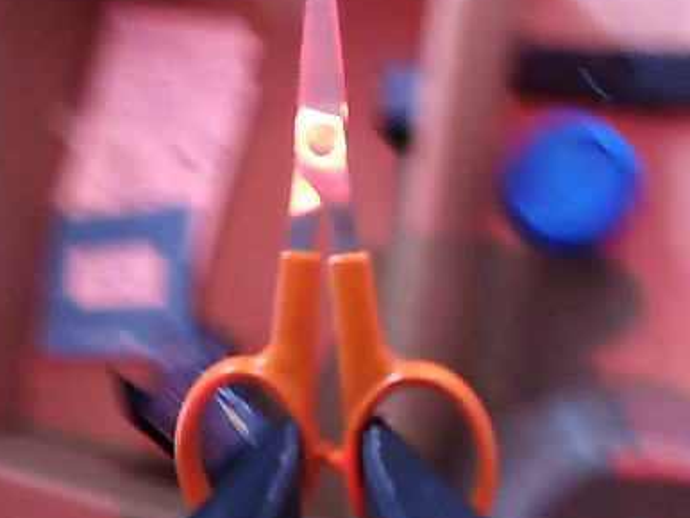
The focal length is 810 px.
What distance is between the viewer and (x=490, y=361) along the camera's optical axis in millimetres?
263

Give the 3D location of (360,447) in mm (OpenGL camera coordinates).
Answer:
(2, -29, -125)

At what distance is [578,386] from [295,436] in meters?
0.15

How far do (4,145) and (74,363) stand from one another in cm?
9.5

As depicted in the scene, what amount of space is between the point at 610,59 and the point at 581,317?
8.1cm

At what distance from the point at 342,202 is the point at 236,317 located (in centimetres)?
18.4

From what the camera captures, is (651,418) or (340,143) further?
(651,418)

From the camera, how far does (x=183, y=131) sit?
1.090ft

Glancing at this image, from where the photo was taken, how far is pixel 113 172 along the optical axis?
34.4 cm

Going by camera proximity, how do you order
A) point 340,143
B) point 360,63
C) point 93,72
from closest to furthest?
1. point 340,143
2. point 360,63
3. point 93,72

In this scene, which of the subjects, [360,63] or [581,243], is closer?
[581,243]

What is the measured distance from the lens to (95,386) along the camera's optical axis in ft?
1.08

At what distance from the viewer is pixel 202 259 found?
0.32 metres

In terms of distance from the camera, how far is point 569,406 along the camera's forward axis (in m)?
0.25

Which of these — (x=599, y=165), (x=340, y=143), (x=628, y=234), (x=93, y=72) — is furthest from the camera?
(x=93, y=72)

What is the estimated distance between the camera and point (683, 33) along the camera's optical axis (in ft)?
0.85

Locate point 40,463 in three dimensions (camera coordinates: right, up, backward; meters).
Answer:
(-0.103, -0.070, -0.270)

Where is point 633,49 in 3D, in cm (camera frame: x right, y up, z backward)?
(8.9, 6.5, -25.7)

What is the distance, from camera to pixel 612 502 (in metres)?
0.24

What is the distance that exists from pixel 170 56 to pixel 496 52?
0.15 metres

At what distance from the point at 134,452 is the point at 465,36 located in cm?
19.8

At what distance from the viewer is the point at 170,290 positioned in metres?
0.32
